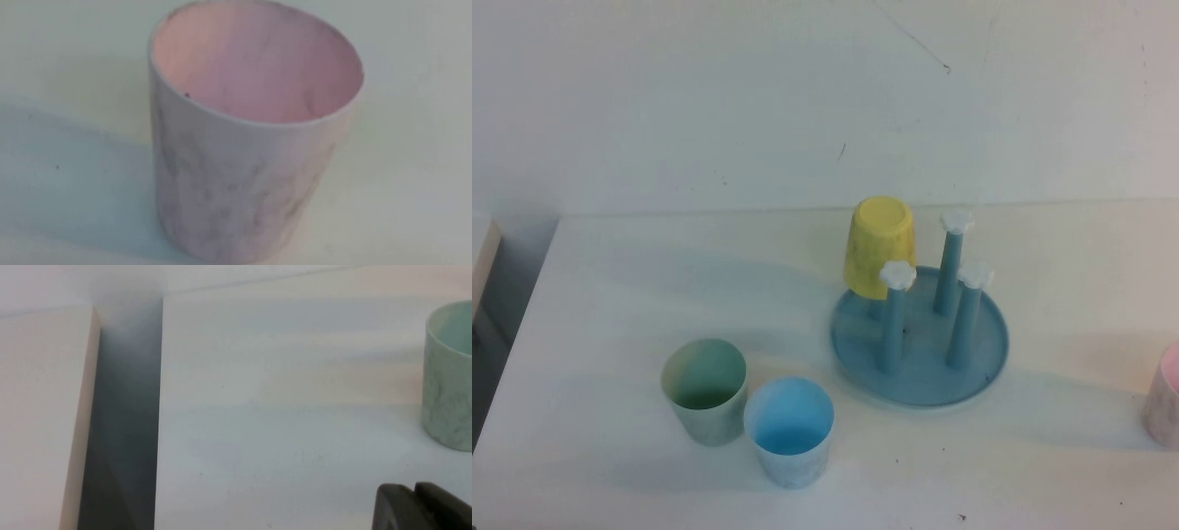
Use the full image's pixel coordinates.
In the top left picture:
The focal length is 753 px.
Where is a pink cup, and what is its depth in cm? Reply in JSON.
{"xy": [249, 127], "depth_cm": 24.2}
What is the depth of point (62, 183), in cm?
32.5
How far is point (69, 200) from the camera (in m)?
0.32
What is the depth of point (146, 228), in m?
0.31
